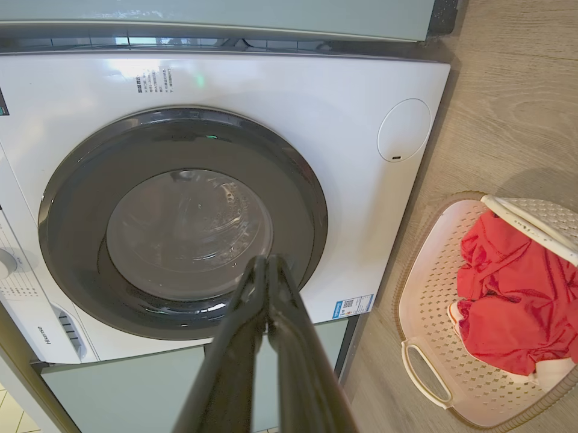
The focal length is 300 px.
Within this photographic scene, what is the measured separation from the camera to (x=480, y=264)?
1.477 feet

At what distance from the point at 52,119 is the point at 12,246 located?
0.765ft

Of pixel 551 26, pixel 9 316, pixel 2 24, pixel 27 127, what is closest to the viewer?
pixel 2 24

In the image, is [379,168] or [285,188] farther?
[379,168]

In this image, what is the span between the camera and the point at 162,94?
401mm

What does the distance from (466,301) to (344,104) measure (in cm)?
37.9

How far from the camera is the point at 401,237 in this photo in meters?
0.724

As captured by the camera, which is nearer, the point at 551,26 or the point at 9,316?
the point at 551,26

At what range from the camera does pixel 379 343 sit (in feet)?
2.784

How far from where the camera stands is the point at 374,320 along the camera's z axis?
864 mm

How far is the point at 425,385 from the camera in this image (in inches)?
19.56

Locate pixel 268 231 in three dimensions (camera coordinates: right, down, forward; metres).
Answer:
(-0.042, 0.029, 0.574)

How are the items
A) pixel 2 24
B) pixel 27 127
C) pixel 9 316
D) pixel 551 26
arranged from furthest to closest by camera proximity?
pixel 9 316
pixel 551 26
pixel 27 127
pixel 2 24

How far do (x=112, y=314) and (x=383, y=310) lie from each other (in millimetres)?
660

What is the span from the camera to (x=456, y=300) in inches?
20.98

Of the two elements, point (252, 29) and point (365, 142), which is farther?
point (365, 142)

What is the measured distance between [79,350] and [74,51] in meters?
0.578

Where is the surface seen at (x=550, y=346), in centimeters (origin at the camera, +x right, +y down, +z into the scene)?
(32.3, 16.1, 38.0)

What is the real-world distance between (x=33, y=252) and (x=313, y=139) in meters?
0.509

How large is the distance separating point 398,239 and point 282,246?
0.313m

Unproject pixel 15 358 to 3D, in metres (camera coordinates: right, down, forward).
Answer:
(-0.550, 0.288, 0.533)

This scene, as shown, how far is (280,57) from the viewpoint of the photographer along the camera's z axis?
43.2 centimetres

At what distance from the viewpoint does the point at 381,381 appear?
0.863 m
